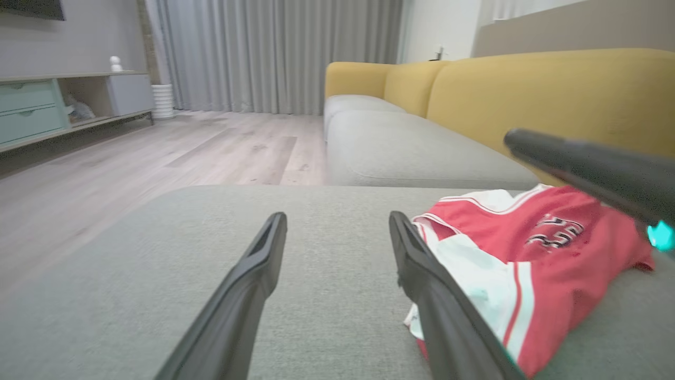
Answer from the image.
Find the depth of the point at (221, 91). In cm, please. Estimated at 339.7 cm.
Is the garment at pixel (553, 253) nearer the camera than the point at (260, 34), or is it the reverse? The garment at pixel (553, 253), it seems.
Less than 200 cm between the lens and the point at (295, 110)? Nope
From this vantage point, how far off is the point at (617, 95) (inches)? 21.5 in or so.
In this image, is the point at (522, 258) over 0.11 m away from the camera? Yep
